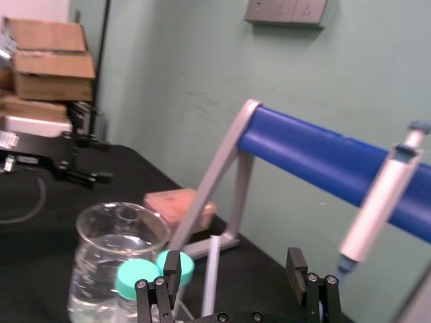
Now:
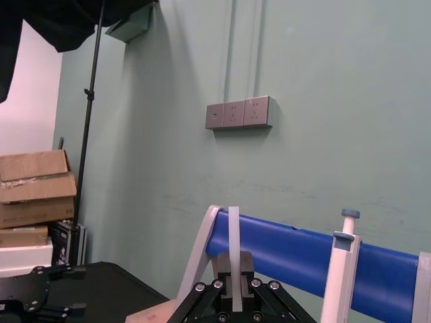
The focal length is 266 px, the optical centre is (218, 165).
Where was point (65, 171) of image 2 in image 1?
[83, 50]
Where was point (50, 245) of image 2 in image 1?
[68, 124]
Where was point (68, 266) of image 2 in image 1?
[93, 137]
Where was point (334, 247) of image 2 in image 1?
[390, 159]
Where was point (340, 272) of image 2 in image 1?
[391, 184]
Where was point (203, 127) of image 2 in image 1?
[242, 18]
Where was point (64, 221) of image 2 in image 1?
[81, 103]
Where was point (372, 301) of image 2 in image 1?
[411, 218]
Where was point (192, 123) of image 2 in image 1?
[229, 12]
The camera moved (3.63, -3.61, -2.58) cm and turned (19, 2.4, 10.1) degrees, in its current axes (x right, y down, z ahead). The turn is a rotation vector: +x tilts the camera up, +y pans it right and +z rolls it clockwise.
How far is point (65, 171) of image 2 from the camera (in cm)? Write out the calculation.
Same point in image 1: (83, 50)
Lens distortion: small
Corrected for the turn = (83, 50) rotated by (-19, -2.4, -10.1) degrees = (69, 167)
Disparity in x = 69 − 65 = 4 px, too small to triangulate
Depth by eye ≈ 173.2 cm
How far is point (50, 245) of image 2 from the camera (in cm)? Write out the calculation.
Same point in image 1: (68, 124)
Lens distortion: small
Corrected for the turn = (68, 124) rotated by (-19, -2.4, -10.1) degrees = (52, 242)
Disparity in y = 242 − 245 = -3 px, too small to triangulate
Depth by eye ≈ 158.2 cm
